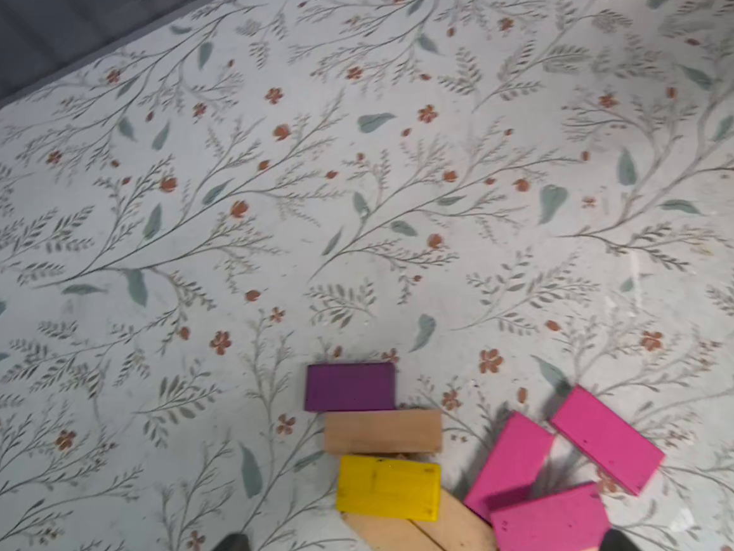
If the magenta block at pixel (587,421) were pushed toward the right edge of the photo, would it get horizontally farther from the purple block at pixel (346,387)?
yes
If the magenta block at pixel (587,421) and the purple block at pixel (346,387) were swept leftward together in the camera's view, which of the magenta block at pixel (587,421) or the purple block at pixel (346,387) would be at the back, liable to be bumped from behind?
the magenta block
